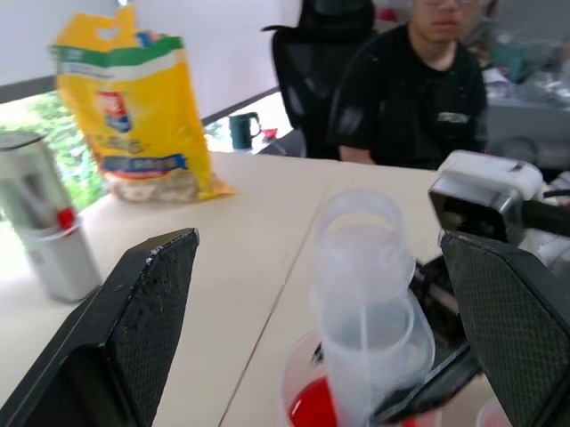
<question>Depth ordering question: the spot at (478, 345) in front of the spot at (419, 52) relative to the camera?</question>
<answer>Yes.</answer>
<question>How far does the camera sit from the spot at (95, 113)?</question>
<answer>Roughly 49.4 cm.</answer>
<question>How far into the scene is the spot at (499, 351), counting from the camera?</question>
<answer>Roughly 7.3 cm.</answer>
